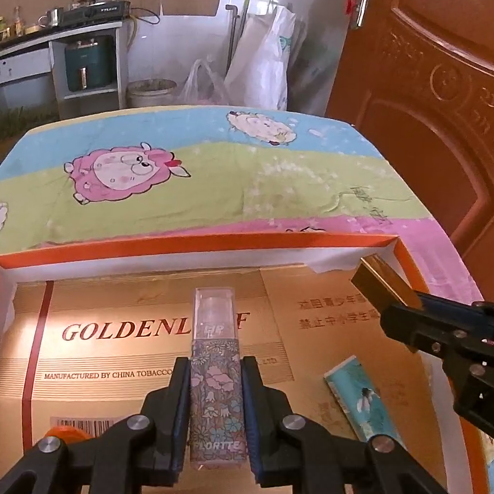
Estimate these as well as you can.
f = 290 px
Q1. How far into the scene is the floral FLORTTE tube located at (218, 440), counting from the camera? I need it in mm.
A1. About 91 mm from the camera.

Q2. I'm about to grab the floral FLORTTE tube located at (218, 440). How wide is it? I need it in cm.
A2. Maybe 1.9 cm.

